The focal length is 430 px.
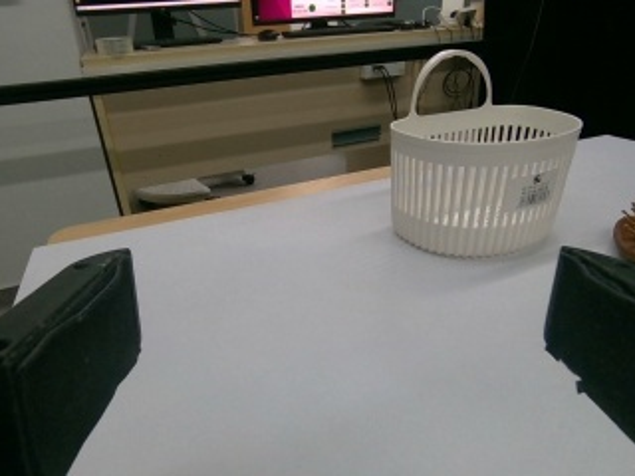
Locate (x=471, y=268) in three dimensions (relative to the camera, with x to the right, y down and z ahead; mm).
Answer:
(125, 25, 358)

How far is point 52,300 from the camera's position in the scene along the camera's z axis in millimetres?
65

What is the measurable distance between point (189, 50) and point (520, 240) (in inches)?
49.25

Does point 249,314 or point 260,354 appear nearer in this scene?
point 260,354

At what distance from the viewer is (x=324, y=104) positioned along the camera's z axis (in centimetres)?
158.1

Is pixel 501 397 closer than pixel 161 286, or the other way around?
pixel 501 397

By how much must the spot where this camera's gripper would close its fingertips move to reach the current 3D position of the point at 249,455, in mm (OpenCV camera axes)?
(-37, 99, 95)

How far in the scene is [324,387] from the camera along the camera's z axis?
0.247m

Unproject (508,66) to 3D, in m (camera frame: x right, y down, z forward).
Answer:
(0.629, -0.567, 1.449)

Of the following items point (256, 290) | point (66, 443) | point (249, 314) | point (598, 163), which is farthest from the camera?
point (598, 163)

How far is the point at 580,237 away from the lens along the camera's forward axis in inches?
15.78

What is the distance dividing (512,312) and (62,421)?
0.984 feet

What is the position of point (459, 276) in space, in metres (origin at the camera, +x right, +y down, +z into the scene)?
(0.112, 0.031, 0.349)

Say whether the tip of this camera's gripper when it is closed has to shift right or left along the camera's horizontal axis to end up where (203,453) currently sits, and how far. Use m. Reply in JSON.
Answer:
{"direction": "left", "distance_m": 0.060}

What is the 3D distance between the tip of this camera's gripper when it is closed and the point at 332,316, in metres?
0.200

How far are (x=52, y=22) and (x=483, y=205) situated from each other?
1.311 meters

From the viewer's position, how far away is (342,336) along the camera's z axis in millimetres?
288

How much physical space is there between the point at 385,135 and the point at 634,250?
1453mm

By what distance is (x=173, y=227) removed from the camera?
0.450m

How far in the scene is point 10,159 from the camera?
1.220m

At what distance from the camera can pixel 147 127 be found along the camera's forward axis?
4.502 feet

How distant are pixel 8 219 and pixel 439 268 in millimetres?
1411

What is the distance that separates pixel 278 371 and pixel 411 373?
0.079 meters

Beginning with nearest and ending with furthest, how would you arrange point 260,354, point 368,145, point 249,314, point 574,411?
point 574,411 → point 260,354 → point 249,314 → point 368,145

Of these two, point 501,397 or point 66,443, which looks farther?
point 501,397

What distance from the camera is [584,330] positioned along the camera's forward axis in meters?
0.081

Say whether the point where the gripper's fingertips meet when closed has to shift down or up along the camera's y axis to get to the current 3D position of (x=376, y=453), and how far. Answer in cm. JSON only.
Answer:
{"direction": "down", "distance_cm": 9.7}
